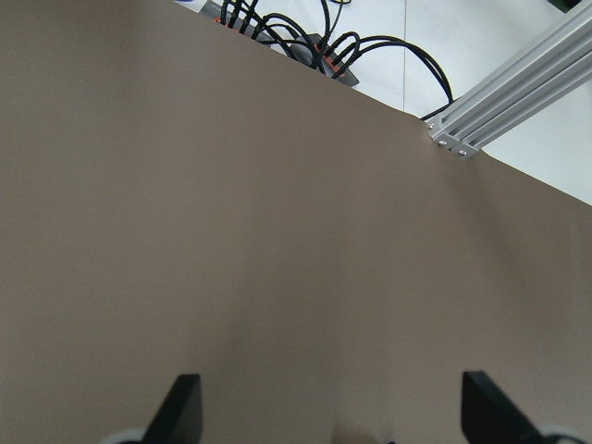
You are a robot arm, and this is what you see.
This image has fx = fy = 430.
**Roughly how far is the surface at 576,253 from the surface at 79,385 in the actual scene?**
Roughly 64.1cm.

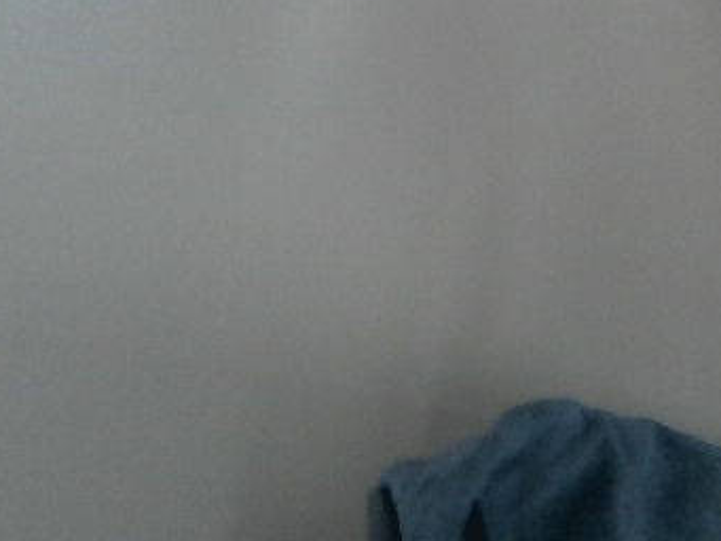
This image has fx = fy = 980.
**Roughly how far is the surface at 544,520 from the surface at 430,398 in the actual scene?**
Roughly 4.7cm.

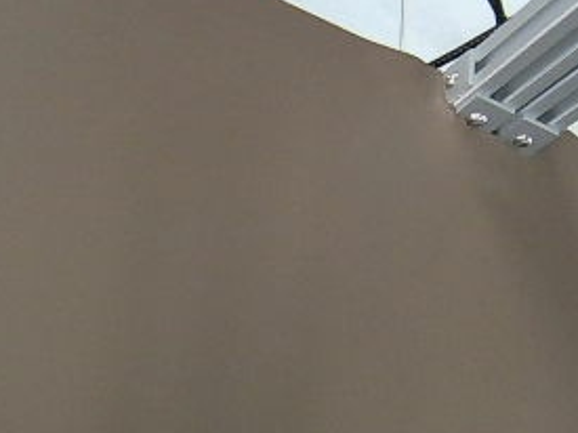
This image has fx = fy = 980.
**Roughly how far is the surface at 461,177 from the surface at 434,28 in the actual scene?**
Roughly 21.8cm.

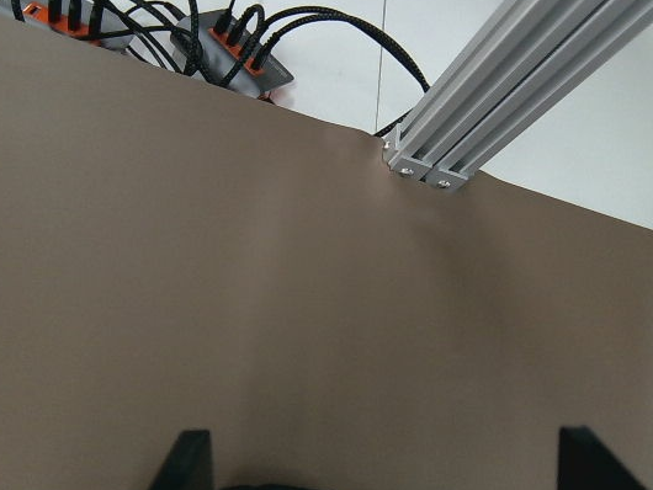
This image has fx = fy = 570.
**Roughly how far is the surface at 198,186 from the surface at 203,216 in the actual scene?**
Roughly 2.2cm.

